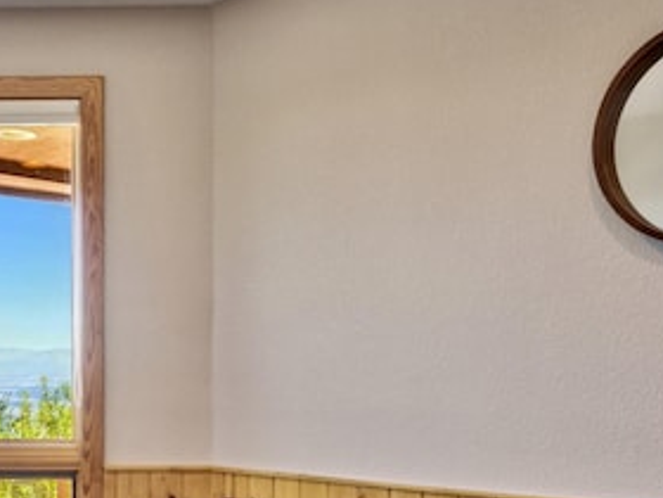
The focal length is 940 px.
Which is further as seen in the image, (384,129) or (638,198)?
(384,129)

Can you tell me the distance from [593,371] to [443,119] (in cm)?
84

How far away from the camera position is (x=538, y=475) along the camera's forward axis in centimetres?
253

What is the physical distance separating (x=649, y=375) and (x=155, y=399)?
163 cm

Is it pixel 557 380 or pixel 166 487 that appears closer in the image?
pixel 557 380

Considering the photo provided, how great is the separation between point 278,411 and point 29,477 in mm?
944

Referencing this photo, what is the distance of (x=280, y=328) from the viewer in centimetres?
312

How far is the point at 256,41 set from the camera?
10.8 ft

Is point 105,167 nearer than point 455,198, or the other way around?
point 455,198

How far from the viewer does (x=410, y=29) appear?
293 cm

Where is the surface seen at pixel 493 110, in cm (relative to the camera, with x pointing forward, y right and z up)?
(273, 44, 37)

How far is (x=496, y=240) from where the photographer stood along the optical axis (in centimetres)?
268

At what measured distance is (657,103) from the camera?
2.42 m

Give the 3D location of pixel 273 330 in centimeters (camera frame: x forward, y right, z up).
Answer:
(314, -20, -27)

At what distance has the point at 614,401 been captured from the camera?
2.43 metres

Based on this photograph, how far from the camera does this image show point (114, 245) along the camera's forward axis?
3255 millimetres

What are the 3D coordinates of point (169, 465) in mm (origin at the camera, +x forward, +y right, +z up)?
(3198, -565, -757)

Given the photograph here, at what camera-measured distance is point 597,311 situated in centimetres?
248

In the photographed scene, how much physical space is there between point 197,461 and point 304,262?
807mm

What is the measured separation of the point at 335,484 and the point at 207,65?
5.02 feet
